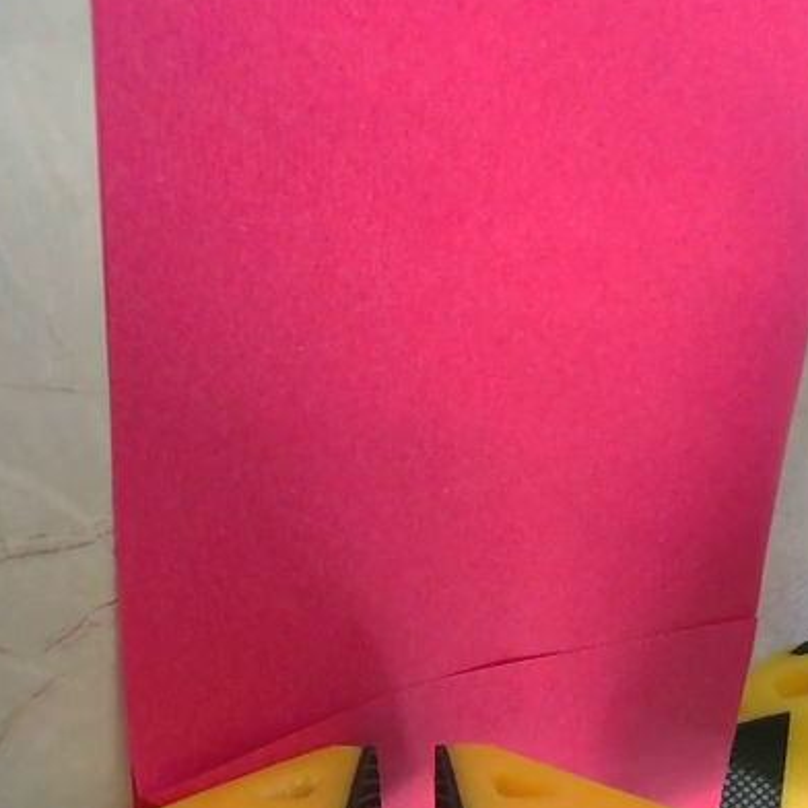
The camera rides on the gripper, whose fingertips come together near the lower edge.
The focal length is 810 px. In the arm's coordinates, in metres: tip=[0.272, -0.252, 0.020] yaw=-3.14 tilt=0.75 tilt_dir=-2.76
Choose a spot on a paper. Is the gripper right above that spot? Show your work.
Paper: at (464, 250)
Spot straight below the gripper: (384, 773)
Gap right in the picture ≈ 0.011 m
Gap up in the picture ≈ 0.060 m
Picture right, in the arm's axes = (cos(yaw), sin(yaw)) = (cos(-3.14), sin(-3.14)) = (-1.000, -0.002)
Picture up, in the arm's axes = (-sin(yaw), cos(yaw)) = (0.002, -1.000)
Move = gap right * picture right + gap up * picture up = 0.011 * (-1.000, -0.002) + 0.060 * (0.002, -1.000) = (-0.011, -0.060) m
New position = tip + move = (0.272, -0.252) + (-0.011, -0.060) = (0.261, -0.312) m
Length of the move = sqrt((-0.011)^2 + (-0.060)^2) = 0.061 m
Lined up (within 0.02 m)? 0.061 >= 0.02, so no
